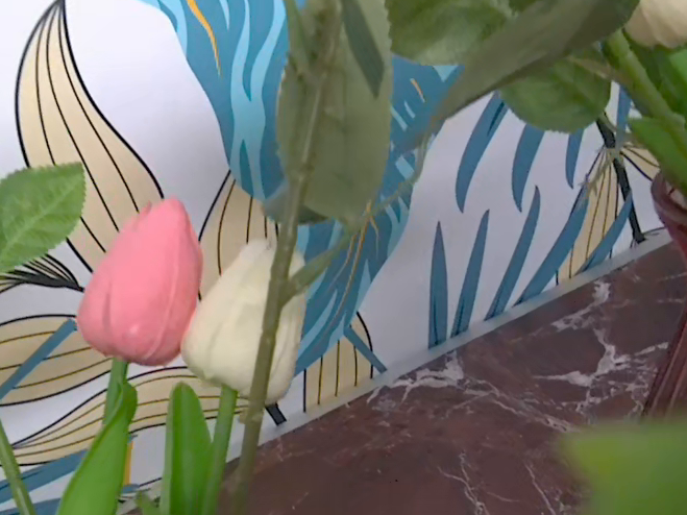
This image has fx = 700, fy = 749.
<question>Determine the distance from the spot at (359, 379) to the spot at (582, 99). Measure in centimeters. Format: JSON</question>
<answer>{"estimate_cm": 35.9}</answer>
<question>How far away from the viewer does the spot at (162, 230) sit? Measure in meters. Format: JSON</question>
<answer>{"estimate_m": 0.194}</answer>
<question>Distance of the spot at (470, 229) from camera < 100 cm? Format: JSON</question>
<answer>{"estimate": true}</answer>
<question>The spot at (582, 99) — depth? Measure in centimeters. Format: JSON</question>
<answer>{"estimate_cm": 36.8}</answer>
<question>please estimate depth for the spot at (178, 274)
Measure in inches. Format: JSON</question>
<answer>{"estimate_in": 7.5}</answer>
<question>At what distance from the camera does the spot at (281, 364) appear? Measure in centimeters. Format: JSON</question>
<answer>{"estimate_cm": 18.3}</answer>
